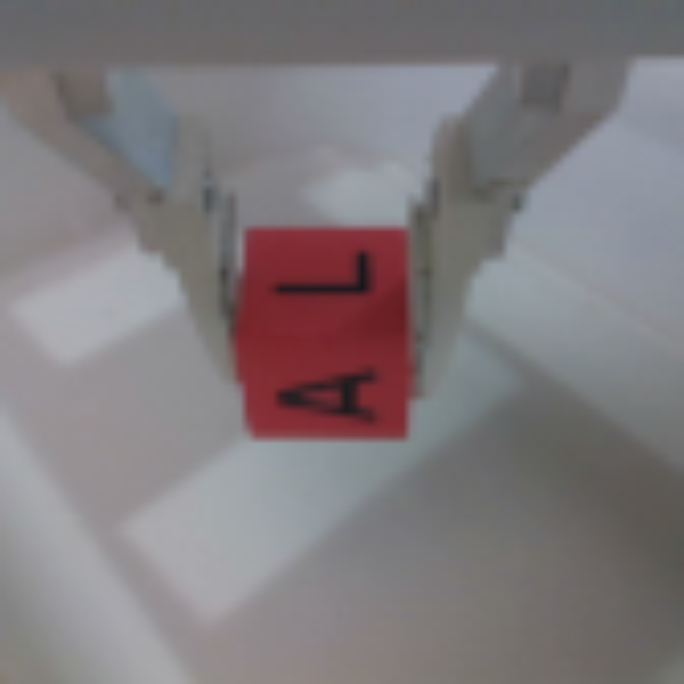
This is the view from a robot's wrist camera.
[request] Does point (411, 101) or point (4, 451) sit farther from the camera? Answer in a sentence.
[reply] Of point (411, 101) and point (4, 451), the camera is farther from point (411, 101).
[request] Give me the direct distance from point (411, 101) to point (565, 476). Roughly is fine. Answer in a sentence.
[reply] In the real scene, point (411, 101) and point (565, 476) are separated by 18 centimeters, point to point.
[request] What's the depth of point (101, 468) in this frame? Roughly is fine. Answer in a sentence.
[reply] Judging by eye, point (101, 468) is 29 centimeters from the camera.
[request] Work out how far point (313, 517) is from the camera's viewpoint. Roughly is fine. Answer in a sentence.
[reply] In camera coordinates, point (313, 517) has a depth of 27 centimeters.
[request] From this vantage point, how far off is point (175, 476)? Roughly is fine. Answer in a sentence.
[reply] The distance between the lens and point (175, 476) is 29 centimeters.
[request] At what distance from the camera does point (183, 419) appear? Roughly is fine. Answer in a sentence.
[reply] From where the picture was taken, point (183, 419) is about 30 centimeters away.
